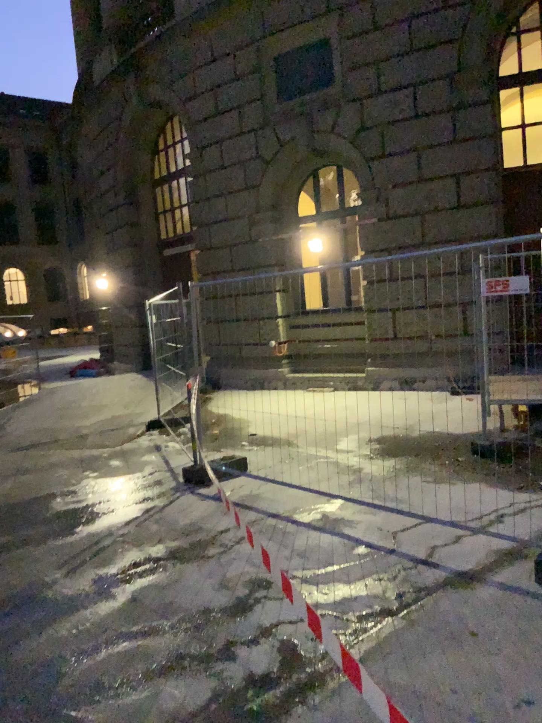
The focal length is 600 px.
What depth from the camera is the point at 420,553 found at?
3863 millimetres

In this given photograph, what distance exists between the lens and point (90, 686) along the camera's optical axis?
270 centimetres

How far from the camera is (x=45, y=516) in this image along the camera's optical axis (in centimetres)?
497

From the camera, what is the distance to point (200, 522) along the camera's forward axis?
15.3 feet

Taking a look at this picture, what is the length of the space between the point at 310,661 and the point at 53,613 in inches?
60.4

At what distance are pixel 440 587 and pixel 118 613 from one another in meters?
1.82

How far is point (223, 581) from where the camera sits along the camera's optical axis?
3658 mm

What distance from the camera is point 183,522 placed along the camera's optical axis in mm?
4680

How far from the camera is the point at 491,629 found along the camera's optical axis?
2932 mm

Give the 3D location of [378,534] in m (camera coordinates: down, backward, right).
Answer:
(1.27, -4.23, 0.76)

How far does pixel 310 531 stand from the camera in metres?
4.35

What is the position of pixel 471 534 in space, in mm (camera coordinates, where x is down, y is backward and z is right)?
(1244, -4145, 1393)

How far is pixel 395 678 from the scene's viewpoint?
257 cm

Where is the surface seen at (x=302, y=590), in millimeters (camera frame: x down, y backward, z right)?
(1366, -3465, 187)

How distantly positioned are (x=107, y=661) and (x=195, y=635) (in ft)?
1.44
